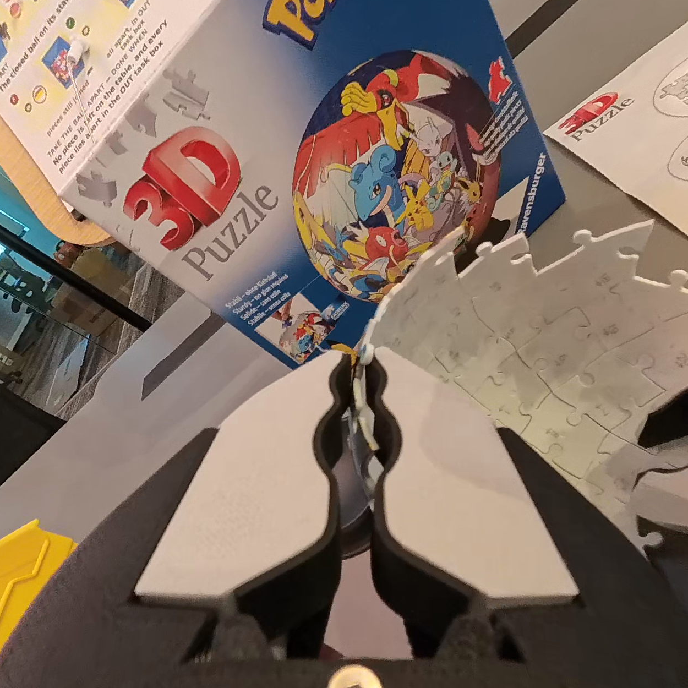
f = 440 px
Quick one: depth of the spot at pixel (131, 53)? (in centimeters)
30.0 cm
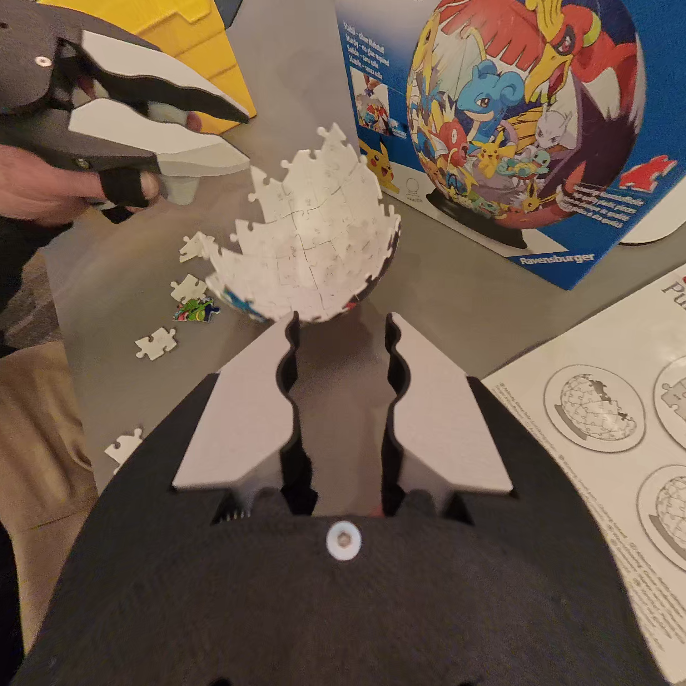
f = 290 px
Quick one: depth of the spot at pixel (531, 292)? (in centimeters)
20.2 cm
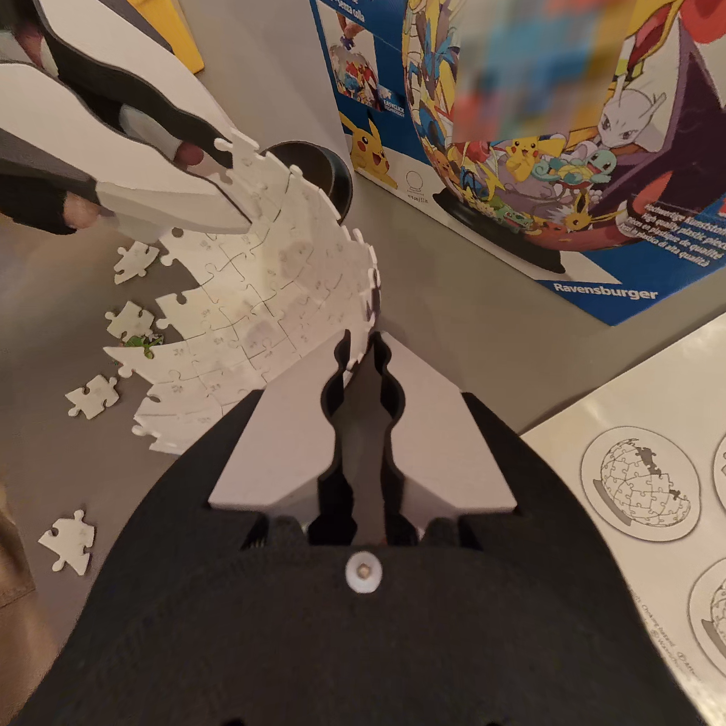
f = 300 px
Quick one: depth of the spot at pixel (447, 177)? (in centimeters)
15.9 cm
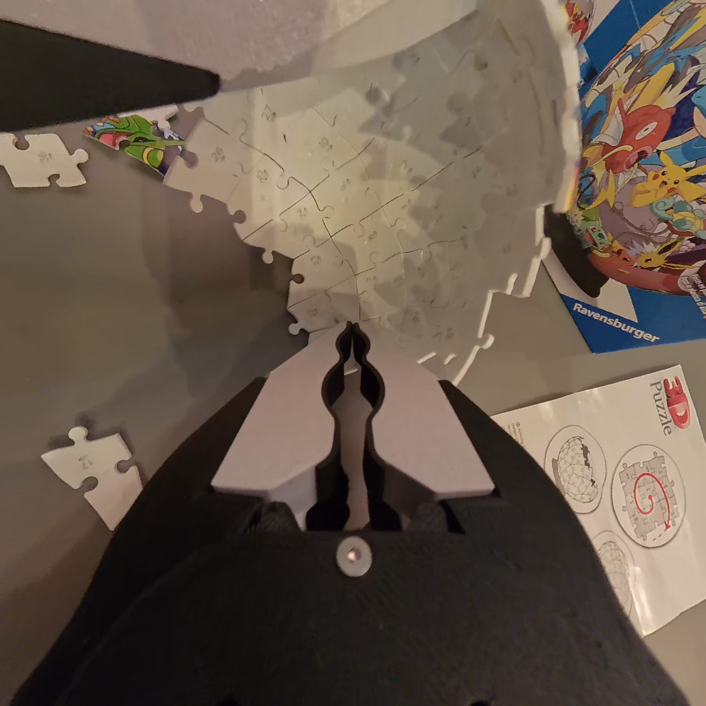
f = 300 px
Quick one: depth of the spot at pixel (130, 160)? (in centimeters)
14.6 cm
